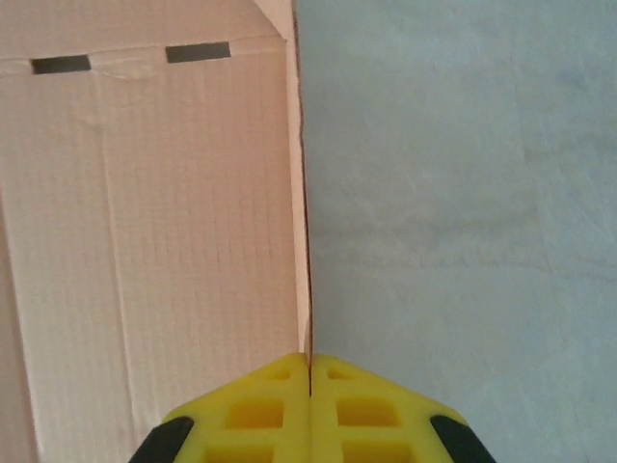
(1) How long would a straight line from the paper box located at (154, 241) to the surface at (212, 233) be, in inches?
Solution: 0.8 in
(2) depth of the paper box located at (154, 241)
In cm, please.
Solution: 12.5 cm
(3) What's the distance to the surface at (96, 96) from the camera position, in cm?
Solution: 12.0 cm
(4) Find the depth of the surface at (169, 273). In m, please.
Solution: 0.126 m
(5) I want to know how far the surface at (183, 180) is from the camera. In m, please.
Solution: 0.123 m
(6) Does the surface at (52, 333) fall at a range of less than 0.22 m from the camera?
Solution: yes
